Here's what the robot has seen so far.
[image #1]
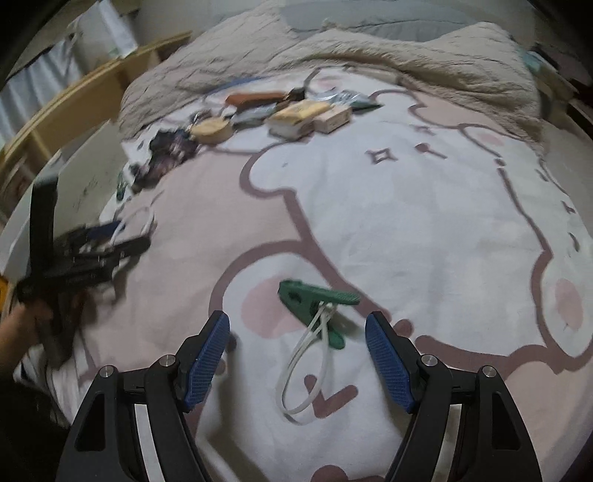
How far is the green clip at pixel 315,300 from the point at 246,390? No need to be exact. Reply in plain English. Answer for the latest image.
6 cm or so.
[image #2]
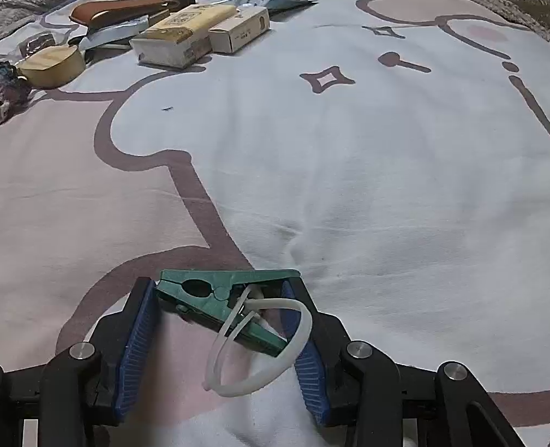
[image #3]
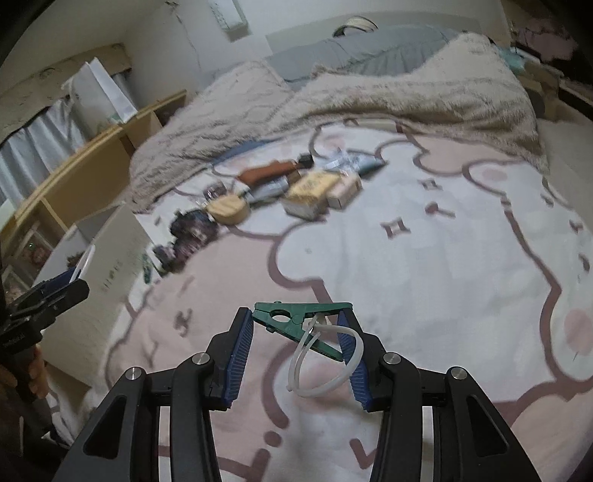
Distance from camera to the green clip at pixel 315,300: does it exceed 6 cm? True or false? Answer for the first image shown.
True.
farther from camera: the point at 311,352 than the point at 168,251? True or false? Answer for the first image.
False.
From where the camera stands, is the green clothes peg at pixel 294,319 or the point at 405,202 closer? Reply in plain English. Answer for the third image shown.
The green clothes peg at pixel 294,319 is closer to the camera.
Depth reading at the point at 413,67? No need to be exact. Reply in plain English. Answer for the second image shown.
Roughly 19 cm from the viewpoint.
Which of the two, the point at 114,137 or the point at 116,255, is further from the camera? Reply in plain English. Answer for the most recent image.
The point at 114,137, it's more distant.
